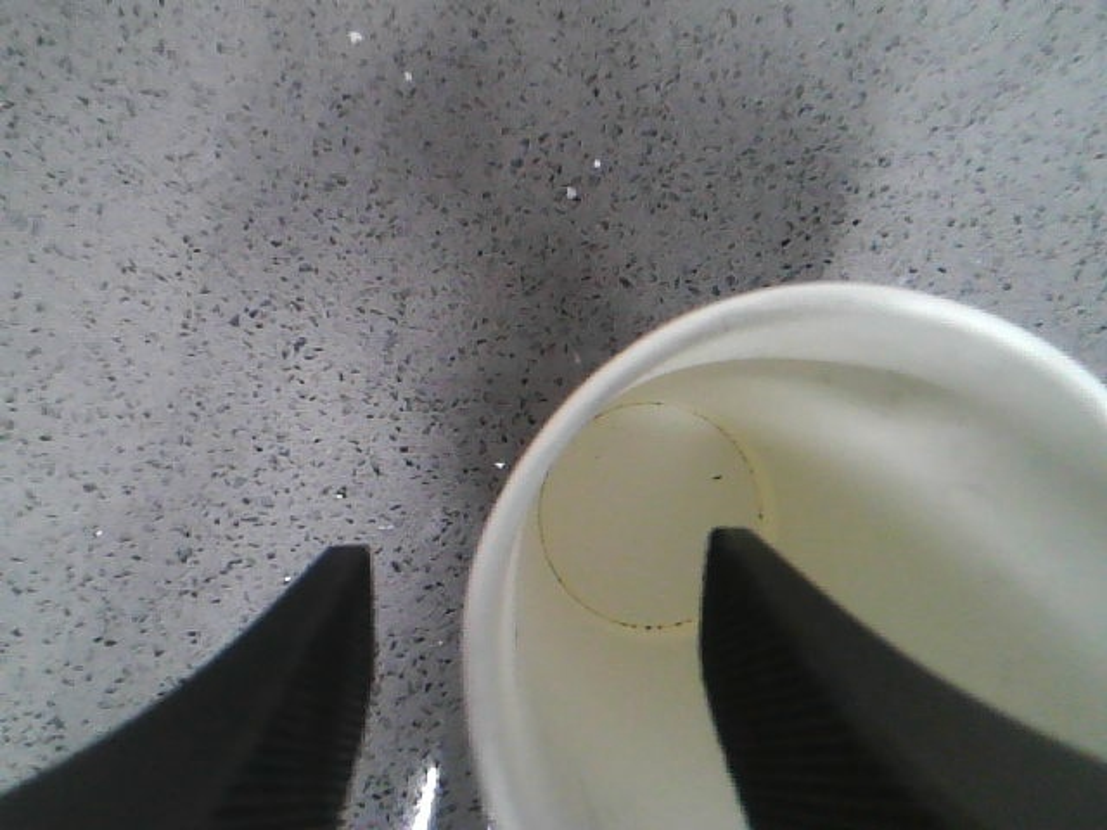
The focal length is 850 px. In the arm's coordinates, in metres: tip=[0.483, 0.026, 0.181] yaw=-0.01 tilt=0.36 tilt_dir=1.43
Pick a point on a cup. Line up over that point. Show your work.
Cup: at (905, 441)
Going straight down, the gripper lands at: (534, 590)
Error right in the picture ~ 0.064 m
Error up in the picture ~ 0.020 m
Picture right, in the arm's axes = (cos(yaw), sin(yaw)) = (cos(-0.01), sin(-0.01)) = (1.000, -0.010)
Picture up, in the arm's axes = (-sin(yaw), cos(yaw)) = (0.010, 1.000)
Move = error right * picture right + error up * picture up = 0.064 * (1.000, -0.010) + 0.020 * (0.010, 1.000) = (0.064, 0.019) m
Target = tip + move = (0.483, 0.026) + (0.064, 0.019) = (0.547, 0.045) m
Length of the move = sqrt(0.064**2 + 0.019**2) = 0.067 m
Lined up to begin with (within 0.02 m)? 0.067 >= 0.02, so no
